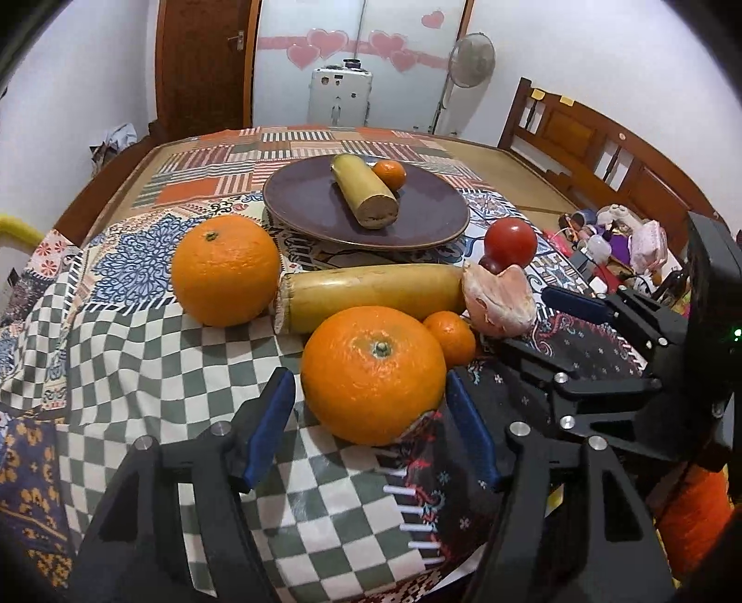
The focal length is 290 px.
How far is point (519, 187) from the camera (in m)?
1.010
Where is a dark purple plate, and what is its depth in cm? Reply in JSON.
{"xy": [302, 193], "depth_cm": 25.4}
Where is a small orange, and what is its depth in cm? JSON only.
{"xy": [452, 331], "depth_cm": 14.1}
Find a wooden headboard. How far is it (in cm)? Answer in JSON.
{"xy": [601, 181], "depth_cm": 91.6}
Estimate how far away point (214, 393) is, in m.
0.127
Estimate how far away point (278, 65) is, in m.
1.367
